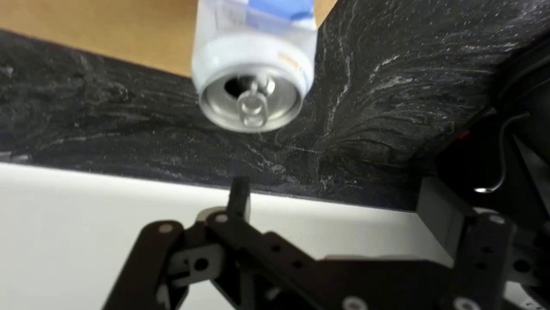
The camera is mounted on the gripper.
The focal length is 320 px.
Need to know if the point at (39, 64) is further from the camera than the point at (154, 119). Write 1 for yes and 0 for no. 0
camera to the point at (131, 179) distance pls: 0.493 metres.
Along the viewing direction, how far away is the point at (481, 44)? 0.390 metres.
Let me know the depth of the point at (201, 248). 0.111 metres.
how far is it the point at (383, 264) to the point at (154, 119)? 0.494 metres.
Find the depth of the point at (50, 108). 0.479 metres.
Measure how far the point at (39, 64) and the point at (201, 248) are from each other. 0.435 metres.
